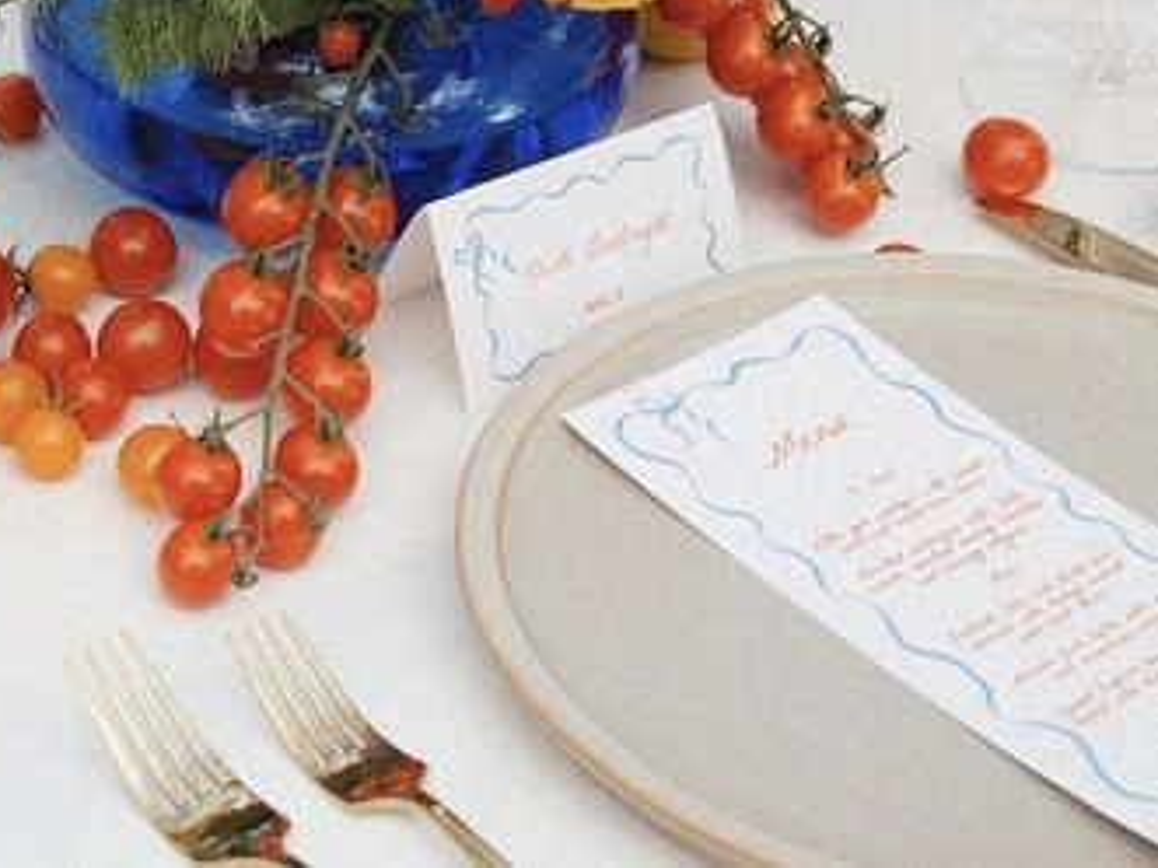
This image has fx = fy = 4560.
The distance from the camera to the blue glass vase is 108.1 centimetres.
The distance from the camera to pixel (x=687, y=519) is 100.5 centimetres.
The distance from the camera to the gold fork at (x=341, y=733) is 95.9 centimetres.
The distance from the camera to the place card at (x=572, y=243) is 107.9 centimetres.
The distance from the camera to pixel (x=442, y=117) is 108.9 centimetres.
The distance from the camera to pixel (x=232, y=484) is 101.1 centimetres.
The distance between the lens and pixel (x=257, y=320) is 103.8 centimetres.
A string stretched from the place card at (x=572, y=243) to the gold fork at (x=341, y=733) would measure 16.1 centimetres.
